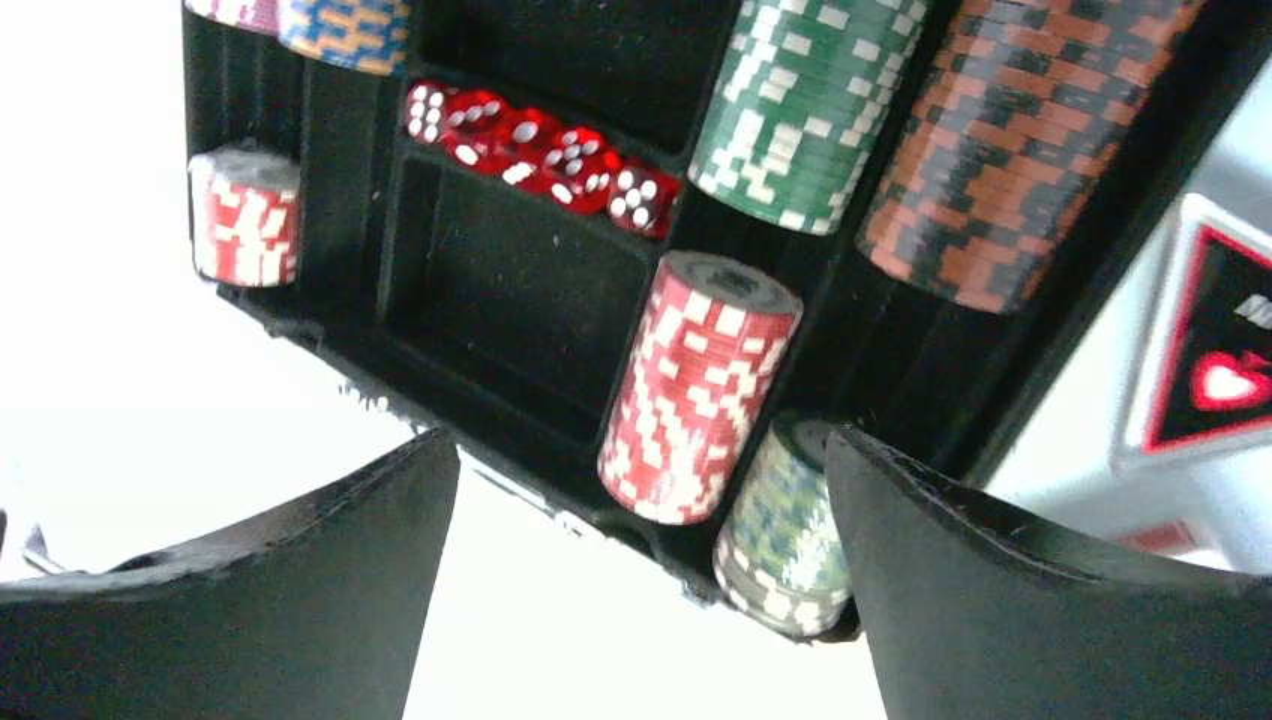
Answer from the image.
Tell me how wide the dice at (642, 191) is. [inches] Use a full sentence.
In reality, the dice at (642, 191) is 0.7 inches wide.
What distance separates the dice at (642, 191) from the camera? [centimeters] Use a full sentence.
The camera sees the dice at (642, 191) at a depth of 17.6 centimeters.
